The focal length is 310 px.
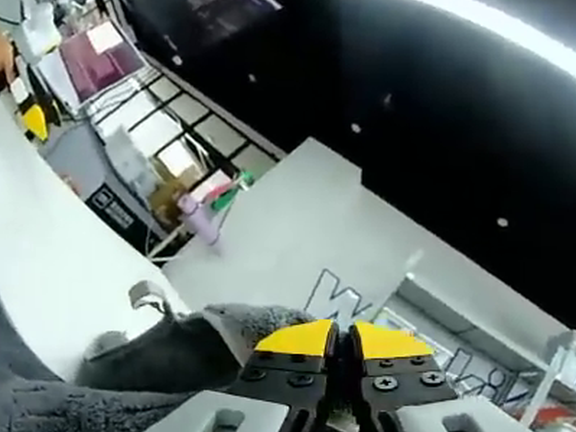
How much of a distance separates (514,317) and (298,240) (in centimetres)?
234.8

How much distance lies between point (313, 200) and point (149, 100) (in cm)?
438.7

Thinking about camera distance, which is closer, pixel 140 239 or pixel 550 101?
pixel 550 101

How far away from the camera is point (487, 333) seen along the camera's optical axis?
1.81 m

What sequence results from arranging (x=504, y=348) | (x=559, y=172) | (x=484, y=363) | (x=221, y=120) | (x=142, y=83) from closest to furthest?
(x=559, y=172) → (x=504, y=348) → (x=484, y=363) → (x=221, y=120) → (x=142, y=83)

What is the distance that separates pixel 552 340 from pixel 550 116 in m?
2.08

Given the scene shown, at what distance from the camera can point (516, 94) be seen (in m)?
1.44

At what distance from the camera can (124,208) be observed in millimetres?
2291

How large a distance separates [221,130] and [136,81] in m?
2.94

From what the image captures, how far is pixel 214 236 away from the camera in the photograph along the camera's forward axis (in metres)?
2.57

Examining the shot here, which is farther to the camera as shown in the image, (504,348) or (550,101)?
(504,348)

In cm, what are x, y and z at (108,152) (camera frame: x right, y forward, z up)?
(-153.9, 223.1, 48.1)

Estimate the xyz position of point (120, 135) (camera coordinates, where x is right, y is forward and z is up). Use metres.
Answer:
(-1.503, 2.338, 0.654)

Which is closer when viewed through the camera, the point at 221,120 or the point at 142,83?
the point at 221,120

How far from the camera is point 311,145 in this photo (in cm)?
339.3

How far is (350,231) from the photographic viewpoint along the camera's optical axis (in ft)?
9.85

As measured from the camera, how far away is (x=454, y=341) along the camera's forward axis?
7.601 ft

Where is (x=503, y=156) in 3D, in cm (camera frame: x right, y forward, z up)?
(157.2, 181.3, 40.9)

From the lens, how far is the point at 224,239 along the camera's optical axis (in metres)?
2.93

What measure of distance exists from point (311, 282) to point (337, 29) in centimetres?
226.4

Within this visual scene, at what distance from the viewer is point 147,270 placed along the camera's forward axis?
95.6 centimetres

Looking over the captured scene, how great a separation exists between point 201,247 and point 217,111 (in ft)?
9.56

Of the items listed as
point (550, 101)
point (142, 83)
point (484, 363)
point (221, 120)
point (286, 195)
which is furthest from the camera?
point (142, 83)
